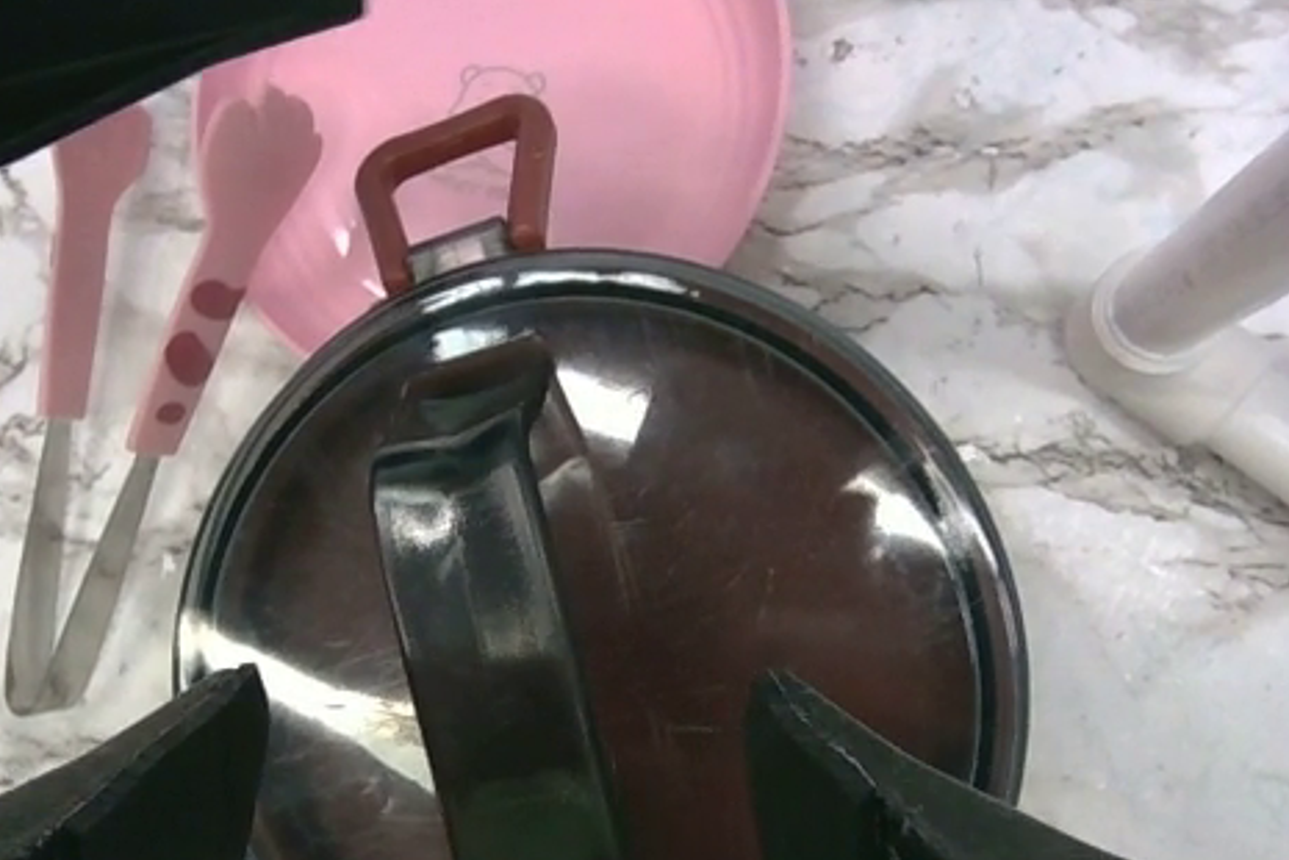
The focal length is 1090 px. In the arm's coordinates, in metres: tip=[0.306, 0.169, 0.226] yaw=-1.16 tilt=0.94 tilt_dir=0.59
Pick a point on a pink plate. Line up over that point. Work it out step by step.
Pink plate: pixel (619, 4)
Where the gripper would land: (500, 696)
Gap right in the picture: about -0.017 m, ignoring height (the point only appears right of the landing spot because of the viewpoint)
Gap up in the picture: about 0.209 m
Picture right, in the arm's axes = (cos(yaw), sin(yaw)) = (cos(-1.16), sin(-1.16)) = (0.399, -0.917)
Picture up, in the arm's axes = (-sin(yaw), cos(yaw)) = (0.917, 0.399)
Move = gap right * picture right + gap up * picture up = -0.017 * (0.399, -0.917) + 0.209 * (0.917, 0.399) = (0.185, 0.099) m
Target = tip + move = (0.306, 0.169) + (0.185, 0.099) = (0.491, 0.268) m
Distance to move = sqrt(0.185^2 + 0.099^2) = 0.210 m
Lined up to begin with (within 0.02 m)? 0.210 >= 0.02, so no
